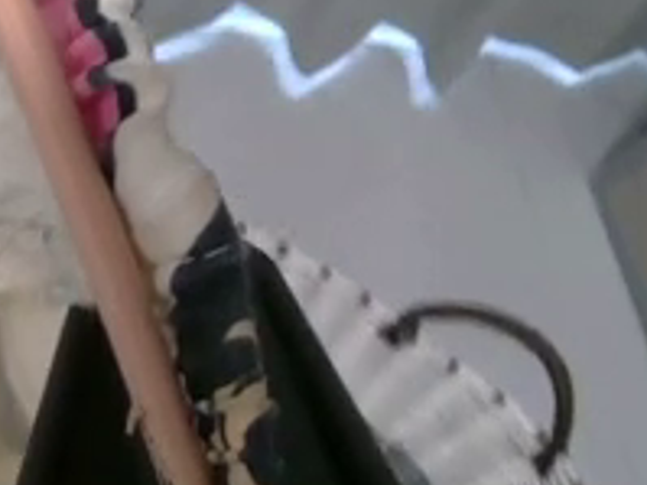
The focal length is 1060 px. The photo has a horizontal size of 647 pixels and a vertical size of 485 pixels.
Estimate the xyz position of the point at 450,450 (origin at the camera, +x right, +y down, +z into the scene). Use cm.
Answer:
(9.2, 15.9, 83.1)

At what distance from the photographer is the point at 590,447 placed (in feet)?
4.48

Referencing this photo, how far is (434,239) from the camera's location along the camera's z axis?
144.4 cm

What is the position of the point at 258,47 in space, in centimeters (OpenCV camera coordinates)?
(-9.4, -26.8, 146.7)

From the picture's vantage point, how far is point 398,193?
145.8 cm

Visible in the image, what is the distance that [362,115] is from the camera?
4.898ft

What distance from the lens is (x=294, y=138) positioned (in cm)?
143.1

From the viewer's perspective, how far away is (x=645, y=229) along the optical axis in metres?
1.51

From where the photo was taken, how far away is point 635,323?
1502mm

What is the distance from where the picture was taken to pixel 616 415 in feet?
4.61

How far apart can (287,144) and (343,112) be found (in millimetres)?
107

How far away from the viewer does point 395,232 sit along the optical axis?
56.14 inches

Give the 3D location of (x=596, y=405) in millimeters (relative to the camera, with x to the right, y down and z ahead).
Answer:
(331, 205, 1404)
